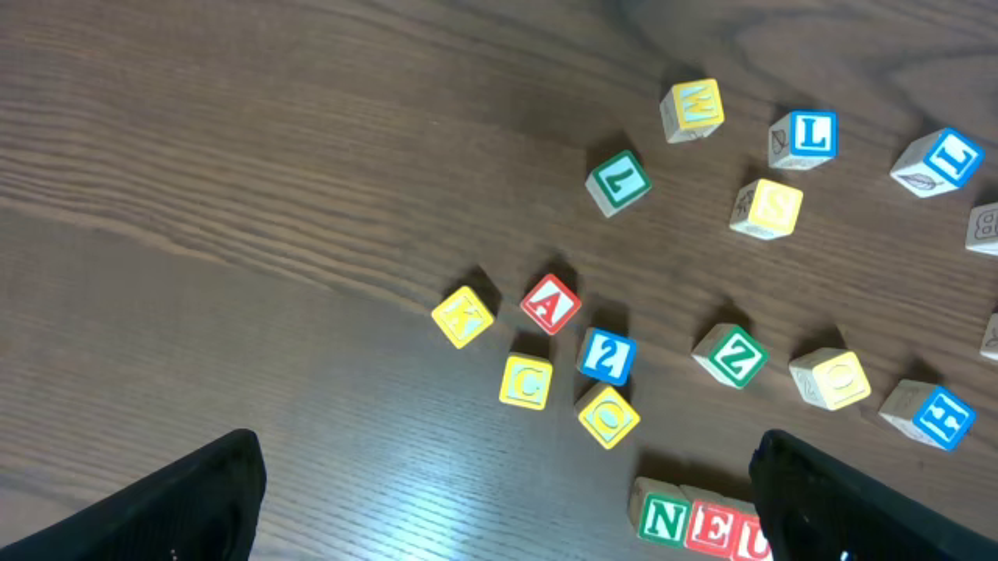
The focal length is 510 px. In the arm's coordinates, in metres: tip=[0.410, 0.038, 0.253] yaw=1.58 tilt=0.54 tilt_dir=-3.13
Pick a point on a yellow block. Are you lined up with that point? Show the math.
Yellow block: pixel (527, 371)
Going straight down, the gripper lands at: (502, 361)
Error right in the picture ~ 0.016 m
Error up in the picture ~ -0.004 m
Picture right, in the arm's axes = (cos(yaw), sin(yaw)) = (cos(1.58), sin(1.58)) = (-0.009, 1.000)
Picture up, in the arm's axes = (-sin(yaw), cos(yaw)) = (-1.000, -0.009)
Move = error right * picture right + error up * picture up = 0.016 * (-0.009, 1.000) + (-0.004) * (-1.000, -0.009) = (0.004, 0.016) m
Goal = tip + move = (0.410, 0.038) + (0.004, 0.016) = (0.414, 0.054) m
Distance to move = sqrt(0.004**2 + 0.016**2) = 0.016 m
Lined up (within 0.02 m)? 0.016 < 0.02, so yes
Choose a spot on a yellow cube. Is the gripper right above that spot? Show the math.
Yellow cube: pixel (462, 317)
Going straight down, the gripper lands at: (502, 361)
Error right in the picture ~ -0.026 m
Error up in the picture ~ 0.030 m
Picture right, in the arm's axes = (cos(yaw), sin(yaw)) = (cos(1.58), sin(1.58)) = (-0.009, 1.000)
Picture up, in the arm's axes = (-sin(yaw), cos(yaw)) = (-1.000, -0.009)
Move = error right * picture right + error up * picture up = -0.026 * (-0.009, 1.000) + 0.030 * (-1.000, -0.009) = (-0.030, -0.026) m
Goal = tip + move = (0.410, 0.038) + (-0.030, -0.026) = (0.380, 0.012) m
Distance to move = sqrt((-0.030)**2 + (-0.026)**2) = 0.040 m
Lined up (within 0.02 m)? 0.040 >= 0.02, so no
